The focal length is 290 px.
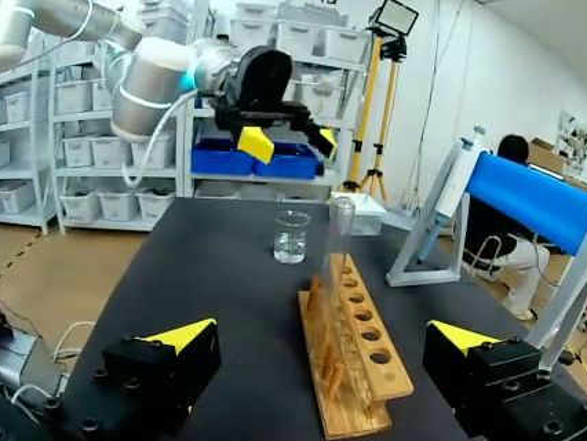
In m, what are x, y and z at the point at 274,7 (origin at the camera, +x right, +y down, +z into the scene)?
(-0.168, -1.447, 1.596)

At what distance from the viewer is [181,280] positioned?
1.499ft

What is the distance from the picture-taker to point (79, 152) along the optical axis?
5.705 feet

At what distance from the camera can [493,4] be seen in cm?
185.7

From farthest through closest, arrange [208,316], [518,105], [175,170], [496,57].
[518,105]
[496,57]
[175,170]
[208,316]

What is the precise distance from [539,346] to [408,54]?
106.04 inches

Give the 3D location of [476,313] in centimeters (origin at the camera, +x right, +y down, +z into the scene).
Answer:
(31.5, 16.5, 41.7)

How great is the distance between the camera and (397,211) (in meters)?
0.79

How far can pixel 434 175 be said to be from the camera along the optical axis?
8.765 feet

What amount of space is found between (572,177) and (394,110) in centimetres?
348.8

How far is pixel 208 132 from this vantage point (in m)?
2.31

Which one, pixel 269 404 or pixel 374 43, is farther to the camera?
pixel 374 43

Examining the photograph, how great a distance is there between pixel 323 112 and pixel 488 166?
1.64 m

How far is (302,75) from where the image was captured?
1.72 metres

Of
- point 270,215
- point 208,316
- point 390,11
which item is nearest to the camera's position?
point 208,316

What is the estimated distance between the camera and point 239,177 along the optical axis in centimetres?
190.0

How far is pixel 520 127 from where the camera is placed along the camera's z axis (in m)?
2.58

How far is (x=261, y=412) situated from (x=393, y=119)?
2.60 m

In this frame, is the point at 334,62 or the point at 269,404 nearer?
the point at 269,404

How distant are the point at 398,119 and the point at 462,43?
1147 millimetres

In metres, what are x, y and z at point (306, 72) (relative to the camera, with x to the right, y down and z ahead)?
(0.079, -1.152, 2.058)

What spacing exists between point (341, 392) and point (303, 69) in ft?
7.26

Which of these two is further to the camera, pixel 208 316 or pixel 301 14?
pixel 301 14
